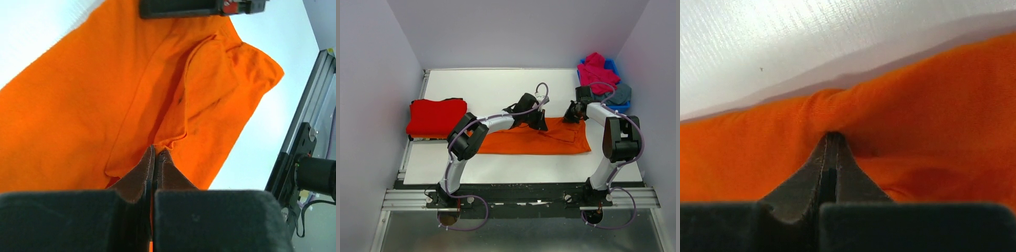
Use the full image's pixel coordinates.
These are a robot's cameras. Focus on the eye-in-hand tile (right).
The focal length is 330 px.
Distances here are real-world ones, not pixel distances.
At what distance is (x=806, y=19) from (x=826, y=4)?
11 mm

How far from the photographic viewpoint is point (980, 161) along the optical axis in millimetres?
133

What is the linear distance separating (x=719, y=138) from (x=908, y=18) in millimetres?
120

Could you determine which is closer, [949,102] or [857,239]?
[857,239]

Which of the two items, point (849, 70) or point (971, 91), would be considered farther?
point (849, 70)

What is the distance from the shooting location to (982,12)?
0.382 feet

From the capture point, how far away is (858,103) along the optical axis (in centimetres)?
13.3

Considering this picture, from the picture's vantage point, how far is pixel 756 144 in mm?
171

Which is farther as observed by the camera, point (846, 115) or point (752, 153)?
point (752, 153)

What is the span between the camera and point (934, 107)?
0.13m

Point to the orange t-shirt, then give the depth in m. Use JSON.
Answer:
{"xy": [955, 116], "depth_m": 0.125}

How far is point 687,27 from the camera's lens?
0.526 feet

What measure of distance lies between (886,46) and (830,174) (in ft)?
0.20

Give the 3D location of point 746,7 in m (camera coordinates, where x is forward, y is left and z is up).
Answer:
(0.145, 0.045, 0.053)

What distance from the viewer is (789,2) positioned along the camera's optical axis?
137 millimetres

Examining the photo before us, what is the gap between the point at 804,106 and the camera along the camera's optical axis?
146 mm

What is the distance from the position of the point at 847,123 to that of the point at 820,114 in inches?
0.49

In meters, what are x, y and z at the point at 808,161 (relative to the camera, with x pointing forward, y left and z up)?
(0.115, 0.013, -0.012)
